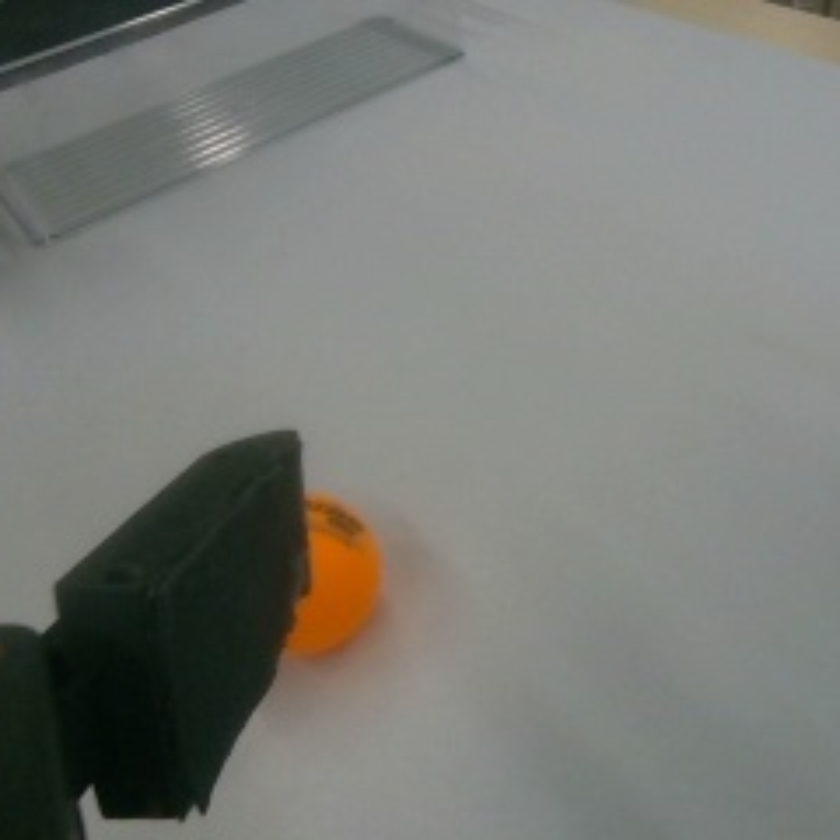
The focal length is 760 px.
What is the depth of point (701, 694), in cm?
18.6
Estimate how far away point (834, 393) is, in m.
0.245
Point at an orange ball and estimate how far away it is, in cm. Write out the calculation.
Location: (337, 603)
Endpoints: (327, 650), (348, 508)
Size in pixels = √((348 - 327)² + (650 - 508)²) = 144 px
True size ≈ 3.4 cm
Distance = focal length × true size / size in pixels = 760 × 3.4 / 144 = 17.9 cm
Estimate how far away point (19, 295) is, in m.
0.321
